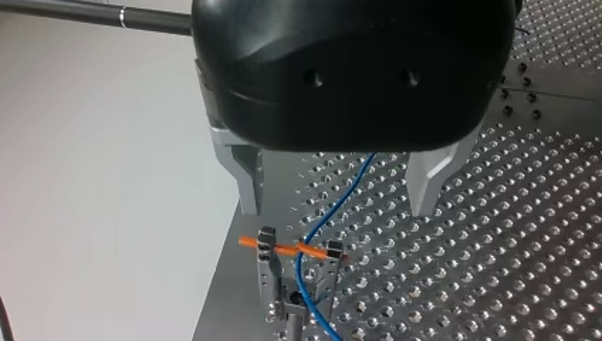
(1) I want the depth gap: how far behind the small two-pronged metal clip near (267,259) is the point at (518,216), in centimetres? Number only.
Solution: 21.8
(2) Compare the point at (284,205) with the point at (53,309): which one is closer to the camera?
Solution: point at (53,309)
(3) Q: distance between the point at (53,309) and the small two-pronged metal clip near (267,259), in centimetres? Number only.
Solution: 23.4
